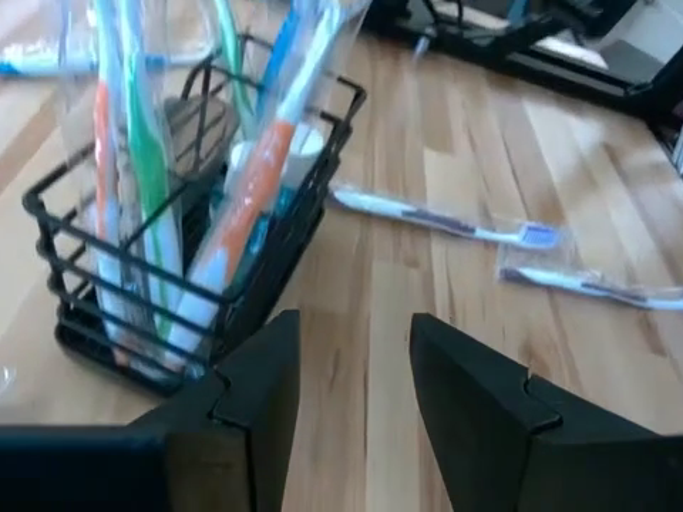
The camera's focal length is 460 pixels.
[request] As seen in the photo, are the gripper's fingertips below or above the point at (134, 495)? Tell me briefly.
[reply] The gripper's fingertips appear above the point at (134, 495) in the photo.
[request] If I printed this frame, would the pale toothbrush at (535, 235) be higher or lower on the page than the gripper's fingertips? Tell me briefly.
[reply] In the frame, the pale toothbrush at (535, 235) appears higher than the gripper's fingertips.
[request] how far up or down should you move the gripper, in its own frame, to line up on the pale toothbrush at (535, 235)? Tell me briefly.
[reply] Move 4.5 cm down.
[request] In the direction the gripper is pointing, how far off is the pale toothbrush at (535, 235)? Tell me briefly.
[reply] 23.6 cm from the fingertips.
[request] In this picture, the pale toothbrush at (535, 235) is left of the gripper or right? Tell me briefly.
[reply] Right, that's it.
